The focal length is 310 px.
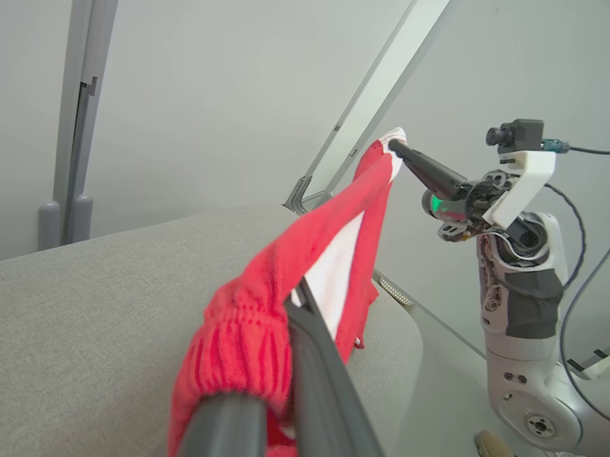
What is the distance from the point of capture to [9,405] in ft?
0.701

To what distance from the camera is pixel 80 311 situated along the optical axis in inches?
11.20

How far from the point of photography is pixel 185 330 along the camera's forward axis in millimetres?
334

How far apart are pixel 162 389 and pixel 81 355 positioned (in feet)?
0.262

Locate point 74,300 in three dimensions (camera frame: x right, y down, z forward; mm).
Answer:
(-225, 71, 288)

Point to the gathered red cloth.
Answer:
(253,329)

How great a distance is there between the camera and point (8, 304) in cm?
25.2

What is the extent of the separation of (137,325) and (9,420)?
12.0cm

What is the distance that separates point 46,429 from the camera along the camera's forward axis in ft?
0.718

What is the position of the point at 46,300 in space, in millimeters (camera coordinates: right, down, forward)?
(-243, 68, 273)

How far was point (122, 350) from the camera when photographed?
0.285 metres

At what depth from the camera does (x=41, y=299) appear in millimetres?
271

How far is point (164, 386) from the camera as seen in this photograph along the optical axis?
288 mm
